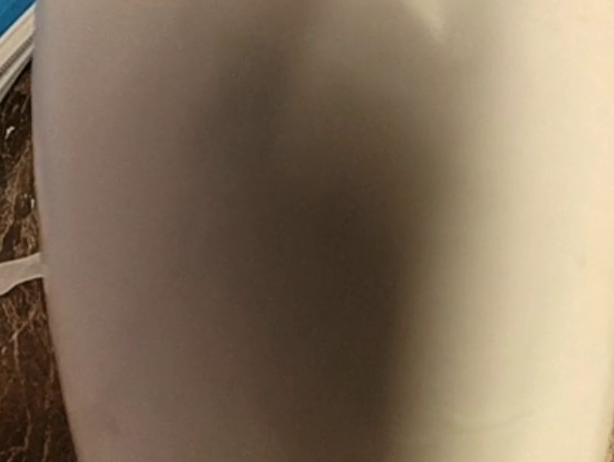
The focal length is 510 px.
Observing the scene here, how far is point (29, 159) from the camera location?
0.187m

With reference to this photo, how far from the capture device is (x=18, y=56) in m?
0.174

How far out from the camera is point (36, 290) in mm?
183

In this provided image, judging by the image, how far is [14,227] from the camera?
0.614ft

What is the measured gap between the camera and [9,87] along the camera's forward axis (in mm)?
192

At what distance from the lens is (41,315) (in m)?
0.183

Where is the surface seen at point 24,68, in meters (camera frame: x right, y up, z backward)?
(-0.122, 0.068, -0.191)

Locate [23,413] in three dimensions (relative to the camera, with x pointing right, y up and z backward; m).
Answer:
(-0.118, -0.075, -0.182)

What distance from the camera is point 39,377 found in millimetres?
181

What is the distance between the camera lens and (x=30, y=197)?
18.6cm

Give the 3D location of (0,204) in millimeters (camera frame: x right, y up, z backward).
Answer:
(-128, 10, -189)

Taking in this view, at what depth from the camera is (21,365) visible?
183mm
